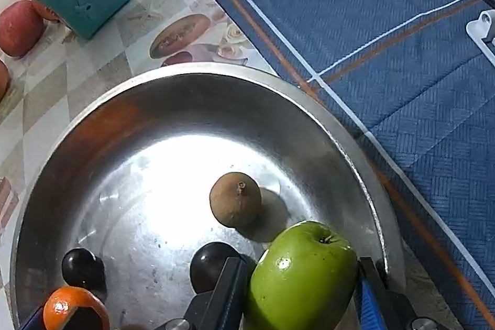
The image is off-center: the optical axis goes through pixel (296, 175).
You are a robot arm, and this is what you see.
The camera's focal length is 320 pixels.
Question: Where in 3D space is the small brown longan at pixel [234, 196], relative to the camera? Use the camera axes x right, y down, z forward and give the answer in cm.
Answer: (-2.8, 0.5, 14.6)

